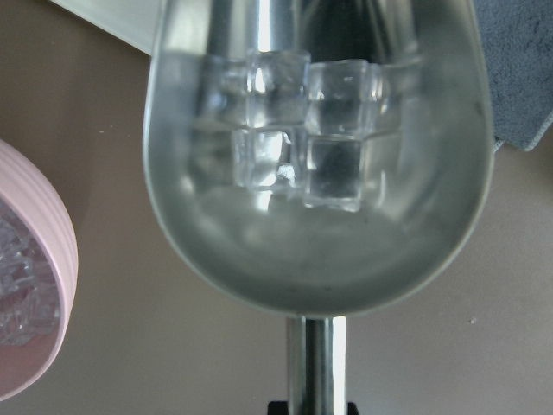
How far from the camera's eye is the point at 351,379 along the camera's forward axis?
0.404 metres

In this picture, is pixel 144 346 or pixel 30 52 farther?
pixel 144 346

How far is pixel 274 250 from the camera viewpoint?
0.623 feet

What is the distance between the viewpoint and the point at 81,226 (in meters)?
0.312

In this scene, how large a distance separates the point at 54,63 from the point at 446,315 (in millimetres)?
379

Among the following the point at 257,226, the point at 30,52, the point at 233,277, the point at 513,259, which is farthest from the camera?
the point at 513,259

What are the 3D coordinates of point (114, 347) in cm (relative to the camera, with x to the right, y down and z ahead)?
(-14.9, 12.9, 36.6)

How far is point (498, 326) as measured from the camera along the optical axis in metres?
0.386

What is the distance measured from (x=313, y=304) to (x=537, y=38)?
9.97 inches

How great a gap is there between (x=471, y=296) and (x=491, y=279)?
0.024 meters

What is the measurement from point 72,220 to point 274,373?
234 mm

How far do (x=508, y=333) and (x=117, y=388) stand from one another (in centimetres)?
38.6

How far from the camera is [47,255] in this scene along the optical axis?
0.210 metres

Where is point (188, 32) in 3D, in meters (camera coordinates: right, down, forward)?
(-0.043, -0.084, 0.193)

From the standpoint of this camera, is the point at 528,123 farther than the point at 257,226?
Yes

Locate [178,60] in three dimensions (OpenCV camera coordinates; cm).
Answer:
(-4.9, -7.2, 19.6)

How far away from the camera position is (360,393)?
41.3 centimetres

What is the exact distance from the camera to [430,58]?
8.57 inches

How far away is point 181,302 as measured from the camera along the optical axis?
13.76 inches

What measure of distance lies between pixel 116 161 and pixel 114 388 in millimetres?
235

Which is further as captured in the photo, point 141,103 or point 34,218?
point 141,103

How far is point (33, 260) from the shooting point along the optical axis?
0.264 metres

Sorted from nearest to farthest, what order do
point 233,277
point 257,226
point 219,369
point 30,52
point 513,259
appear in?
point 233,277 → point 257,226 → point 30,52 → point 513,259 → point 219,369
